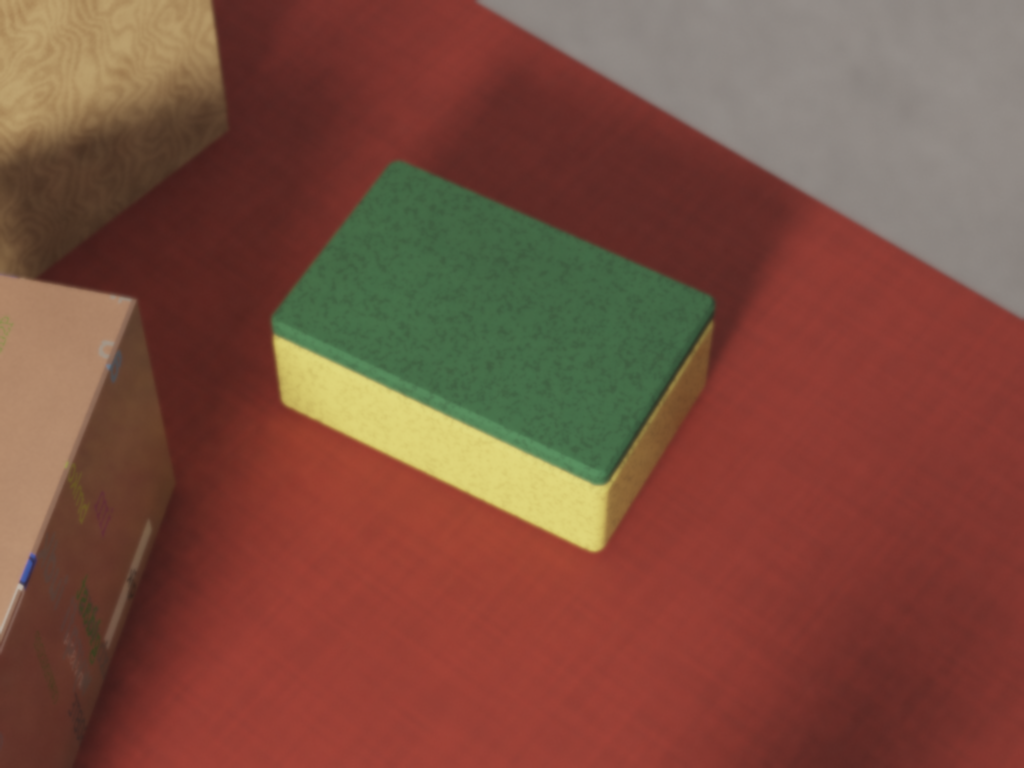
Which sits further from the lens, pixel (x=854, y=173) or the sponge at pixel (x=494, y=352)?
In this photo, of the sponge at pixel (x=494, y=352) and pixel (x=854, y=173), the more distant one is pixel (x=854, y=173).
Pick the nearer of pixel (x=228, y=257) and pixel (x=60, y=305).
Weighing pixel (x=228, y=257) against pixel (x=60, y=305) for camera distance, the nearer is pixel (x=60, y=305).
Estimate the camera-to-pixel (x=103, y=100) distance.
The depth of pixel (x=103, y=100) is 55.8 centimeters.
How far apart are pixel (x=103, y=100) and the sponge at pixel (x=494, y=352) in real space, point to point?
In the real scene, pixel (x=103, y=100) and the sponge at pixel (x=494, y=352) are separated by 11.8 centimeters, point to point.
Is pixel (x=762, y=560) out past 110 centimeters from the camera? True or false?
false
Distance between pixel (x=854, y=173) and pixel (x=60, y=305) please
A string stretched from pixel (x=854, y=173) to pixel (x=60, y=305) would measure 73.4 centimeters.
